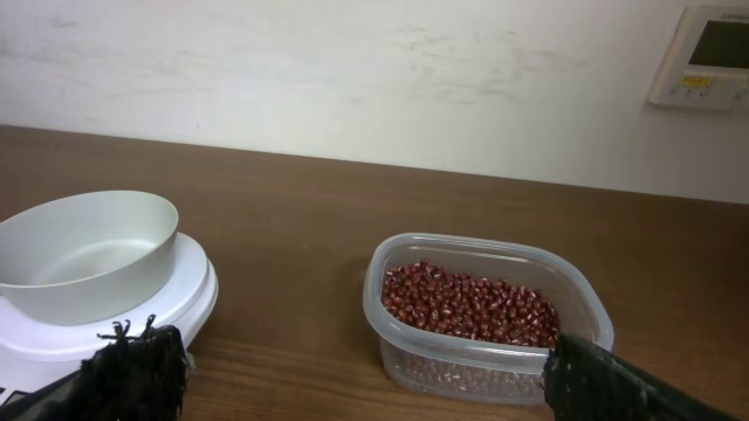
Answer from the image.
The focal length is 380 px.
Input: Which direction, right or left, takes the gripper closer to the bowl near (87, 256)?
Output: left
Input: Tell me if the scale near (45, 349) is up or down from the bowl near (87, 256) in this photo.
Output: down
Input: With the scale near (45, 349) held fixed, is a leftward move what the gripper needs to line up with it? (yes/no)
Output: Yes
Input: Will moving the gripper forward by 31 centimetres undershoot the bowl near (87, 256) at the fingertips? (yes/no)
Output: No
